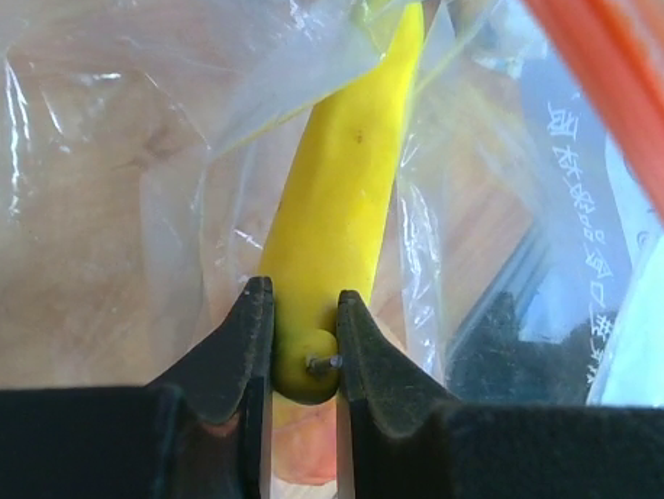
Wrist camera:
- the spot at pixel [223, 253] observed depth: 9.4 inches
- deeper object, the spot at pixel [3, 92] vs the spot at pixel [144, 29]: the spot at pixel [144, 29]
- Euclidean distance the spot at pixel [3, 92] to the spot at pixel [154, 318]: 3.6 inches
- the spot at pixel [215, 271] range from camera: 9.3 inches
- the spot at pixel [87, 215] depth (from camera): 7.3 inches
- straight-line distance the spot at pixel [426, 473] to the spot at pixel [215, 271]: 7.9 inches
